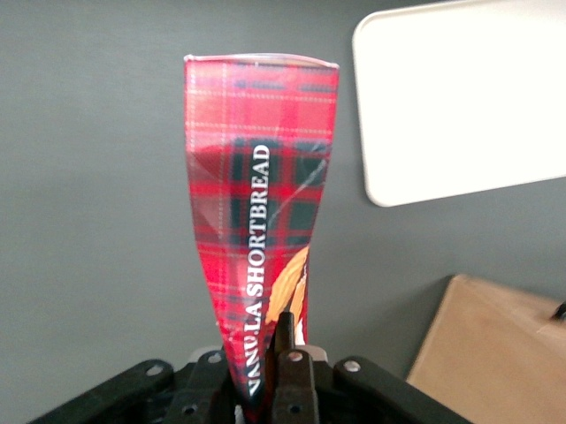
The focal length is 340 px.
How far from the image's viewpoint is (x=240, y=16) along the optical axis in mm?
444

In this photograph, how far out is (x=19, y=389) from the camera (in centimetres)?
55.5

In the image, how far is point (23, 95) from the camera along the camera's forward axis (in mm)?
445

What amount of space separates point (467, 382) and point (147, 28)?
64.2 centimetres

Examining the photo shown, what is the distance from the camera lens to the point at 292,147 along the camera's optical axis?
0.087 metres

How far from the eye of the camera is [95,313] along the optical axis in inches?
21.00

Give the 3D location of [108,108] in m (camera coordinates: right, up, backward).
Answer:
(-0.238, 0.146, -0.458)

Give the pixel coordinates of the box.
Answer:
[260,203]

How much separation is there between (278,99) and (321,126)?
13 mm

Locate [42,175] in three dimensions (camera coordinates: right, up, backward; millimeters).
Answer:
(-338, 57, -472)

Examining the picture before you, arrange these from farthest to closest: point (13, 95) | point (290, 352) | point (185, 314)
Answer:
point (185, 314) > point (13, 95) > point (290, 352)

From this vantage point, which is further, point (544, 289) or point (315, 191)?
point (544, 289)

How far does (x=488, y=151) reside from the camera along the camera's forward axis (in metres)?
0.522

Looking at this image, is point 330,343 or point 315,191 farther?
point 330,343

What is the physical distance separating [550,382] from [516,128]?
1.150ft

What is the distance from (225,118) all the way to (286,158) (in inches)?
0.72

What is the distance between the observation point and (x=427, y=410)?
88mm

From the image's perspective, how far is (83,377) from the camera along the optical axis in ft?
1.841
